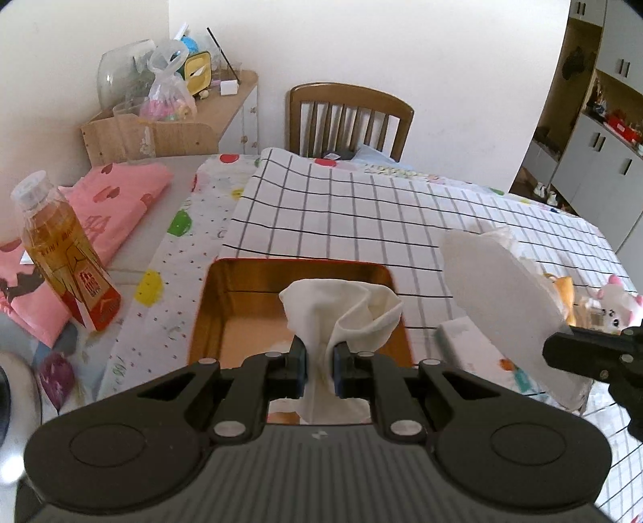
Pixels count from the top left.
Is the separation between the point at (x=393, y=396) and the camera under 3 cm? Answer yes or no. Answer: no
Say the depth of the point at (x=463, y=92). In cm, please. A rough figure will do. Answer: 98
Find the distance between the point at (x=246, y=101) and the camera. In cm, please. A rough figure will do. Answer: 80
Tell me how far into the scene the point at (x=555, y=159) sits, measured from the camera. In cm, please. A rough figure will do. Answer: 199
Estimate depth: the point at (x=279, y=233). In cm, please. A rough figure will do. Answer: 41
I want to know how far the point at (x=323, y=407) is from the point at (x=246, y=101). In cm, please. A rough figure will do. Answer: 91
